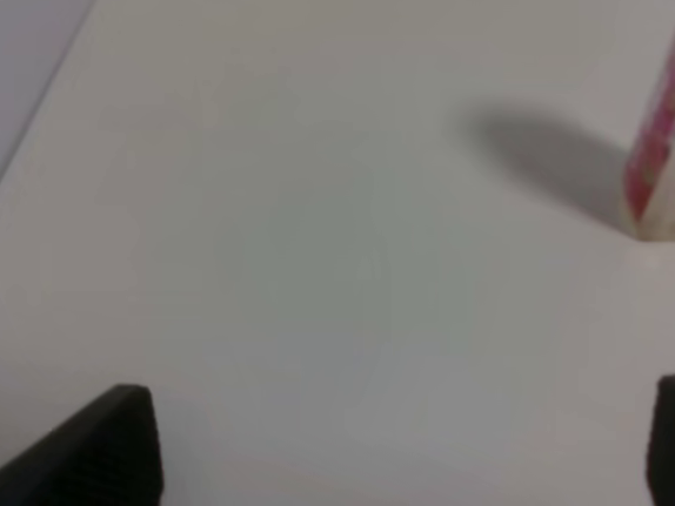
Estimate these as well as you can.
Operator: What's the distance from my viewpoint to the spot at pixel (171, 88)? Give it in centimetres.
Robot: 52.1 centimetres
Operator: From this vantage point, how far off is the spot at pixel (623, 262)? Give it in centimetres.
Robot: 40.8 centimetres
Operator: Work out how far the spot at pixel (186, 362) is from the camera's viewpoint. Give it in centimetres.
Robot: 37.8 centimetres
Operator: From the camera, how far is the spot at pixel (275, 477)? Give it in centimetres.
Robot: 33.5 centimetres
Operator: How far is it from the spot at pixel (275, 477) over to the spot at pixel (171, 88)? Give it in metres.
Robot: 0.304 metres
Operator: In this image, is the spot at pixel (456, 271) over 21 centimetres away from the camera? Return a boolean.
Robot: true
